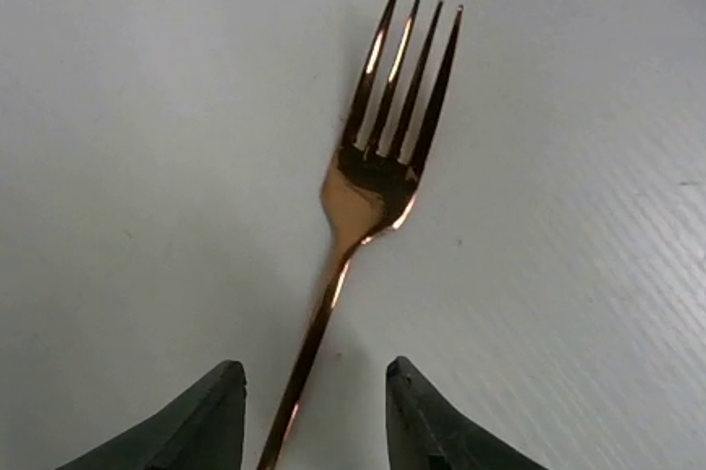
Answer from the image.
Tell me the sideways distance I'd have to cover to line up with the fork at <366, 187>. I need it in meters. Tell me briefly.
=> Estimate: 0.013 meters to the right.
By how much should the gripper move forward to bring its tips level with the fork at <366, 187> in meters? Tell me briefly.
=> 0.044 meters more.
